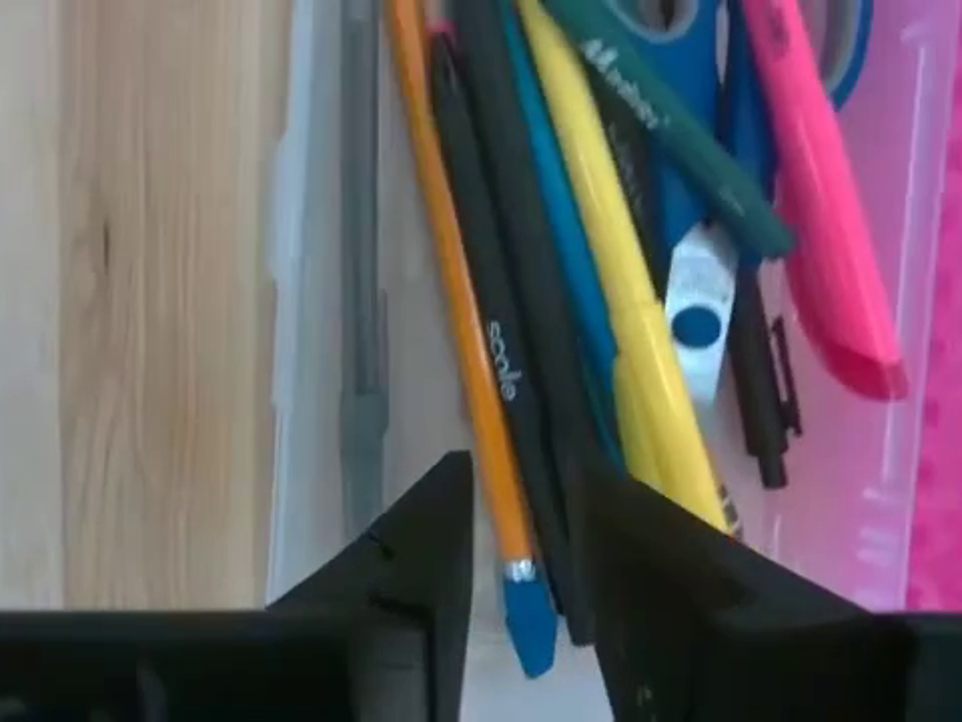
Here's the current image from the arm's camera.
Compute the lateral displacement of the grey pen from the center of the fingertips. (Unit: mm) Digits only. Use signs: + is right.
-33

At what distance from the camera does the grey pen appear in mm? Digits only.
157

